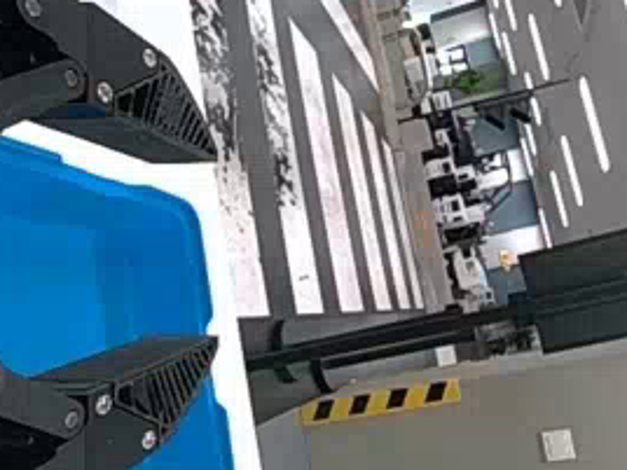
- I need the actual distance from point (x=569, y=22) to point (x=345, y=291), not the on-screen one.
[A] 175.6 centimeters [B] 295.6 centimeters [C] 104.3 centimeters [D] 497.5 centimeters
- [D]
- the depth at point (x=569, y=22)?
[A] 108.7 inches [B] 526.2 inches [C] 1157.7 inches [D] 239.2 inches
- [D]
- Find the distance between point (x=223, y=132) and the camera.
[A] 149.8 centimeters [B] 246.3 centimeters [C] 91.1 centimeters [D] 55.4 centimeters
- [B]
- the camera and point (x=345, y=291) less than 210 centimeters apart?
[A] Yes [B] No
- [B]
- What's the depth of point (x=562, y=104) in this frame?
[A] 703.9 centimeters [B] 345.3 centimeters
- [A]
